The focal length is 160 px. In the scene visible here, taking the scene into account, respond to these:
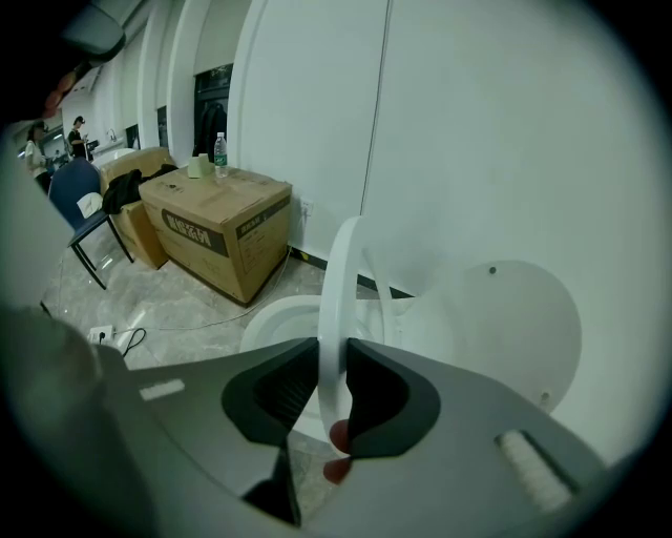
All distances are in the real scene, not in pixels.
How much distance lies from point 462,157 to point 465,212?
261 mm

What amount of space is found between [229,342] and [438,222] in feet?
3.859

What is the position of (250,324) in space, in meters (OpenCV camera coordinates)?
(-0.231, 0.155, 0.379)

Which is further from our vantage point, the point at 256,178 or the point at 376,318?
the point at 256,178

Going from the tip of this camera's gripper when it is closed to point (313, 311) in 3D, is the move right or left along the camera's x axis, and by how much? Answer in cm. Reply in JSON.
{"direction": "left", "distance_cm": 6.8}

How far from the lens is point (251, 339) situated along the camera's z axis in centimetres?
36.0

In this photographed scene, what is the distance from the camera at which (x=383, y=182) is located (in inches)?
26.60

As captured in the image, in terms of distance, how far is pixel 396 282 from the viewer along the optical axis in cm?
102.3

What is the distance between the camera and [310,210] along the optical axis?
0.892 meters

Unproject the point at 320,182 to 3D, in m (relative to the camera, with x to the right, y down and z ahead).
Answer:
(-0.085, -0.436, 0.767)

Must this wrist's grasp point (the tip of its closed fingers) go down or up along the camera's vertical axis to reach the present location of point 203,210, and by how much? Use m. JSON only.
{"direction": "up", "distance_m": 0.240}

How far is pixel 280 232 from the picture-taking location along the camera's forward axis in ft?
2.748

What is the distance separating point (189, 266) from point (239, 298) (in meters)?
0.399

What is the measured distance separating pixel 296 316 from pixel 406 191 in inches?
27.75

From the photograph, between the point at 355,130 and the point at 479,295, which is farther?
the point at 355,130

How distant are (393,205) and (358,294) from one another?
0.599 m

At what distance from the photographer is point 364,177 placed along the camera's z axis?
2.260ft

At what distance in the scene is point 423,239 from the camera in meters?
0.784

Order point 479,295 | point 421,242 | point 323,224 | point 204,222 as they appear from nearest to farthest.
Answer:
point 479,295 → point 204,222 → point 421,242 → point 323,224

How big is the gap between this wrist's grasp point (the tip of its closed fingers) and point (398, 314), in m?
0.435

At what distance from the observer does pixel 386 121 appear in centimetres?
50.6

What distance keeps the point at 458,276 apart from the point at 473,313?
10.9 centimetres

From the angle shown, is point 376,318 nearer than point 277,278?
Yes

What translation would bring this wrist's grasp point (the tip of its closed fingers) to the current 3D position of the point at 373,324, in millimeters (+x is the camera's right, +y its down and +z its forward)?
(113, 118, 339)

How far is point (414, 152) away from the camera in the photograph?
0.554m

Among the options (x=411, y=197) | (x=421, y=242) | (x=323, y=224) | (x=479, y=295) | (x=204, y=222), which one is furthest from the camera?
(x=323, y=224)

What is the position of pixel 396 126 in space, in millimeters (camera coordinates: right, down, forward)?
(244, -576, 508)
